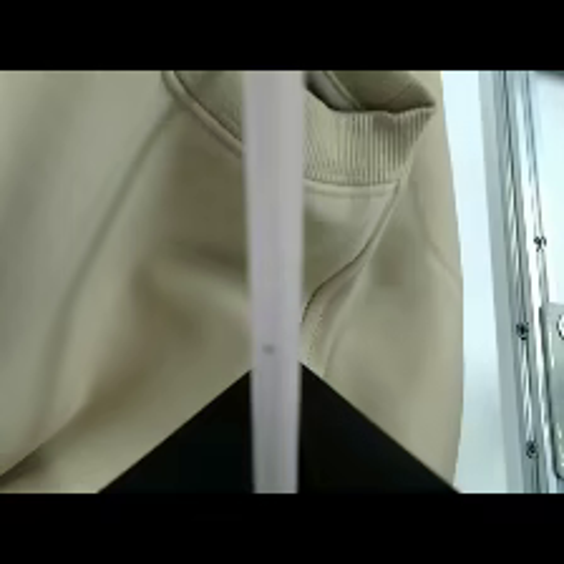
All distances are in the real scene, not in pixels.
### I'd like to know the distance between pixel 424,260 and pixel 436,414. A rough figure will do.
8cm

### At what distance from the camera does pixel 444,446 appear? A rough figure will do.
29cm

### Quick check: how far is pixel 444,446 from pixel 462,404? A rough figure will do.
3cm

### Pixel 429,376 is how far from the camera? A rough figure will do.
30cm

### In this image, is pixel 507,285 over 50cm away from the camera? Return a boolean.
false

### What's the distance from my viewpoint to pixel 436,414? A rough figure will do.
29cm

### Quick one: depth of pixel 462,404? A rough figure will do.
30cm

